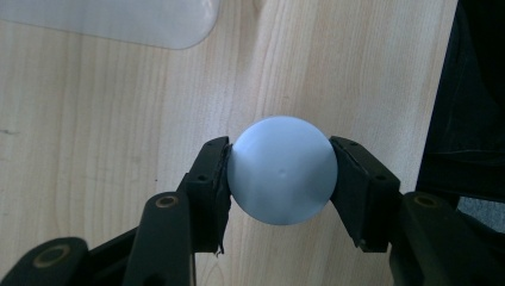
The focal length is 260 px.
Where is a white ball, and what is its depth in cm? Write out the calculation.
Position in the image: (282, 168)
Edges: (269, 223), (295, 118)
Size in pixels = √((295 - 269)² + (223 - 118)²) = 108 px
True size ≈ 3.5 cm
Distance from the camera = focal length · true size / size in pixels = 260 · 3.5 / 108 = 8.4 cm
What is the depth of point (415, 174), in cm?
17.6
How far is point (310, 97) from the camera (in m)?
0.18
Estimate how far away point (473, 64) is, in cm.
25.3
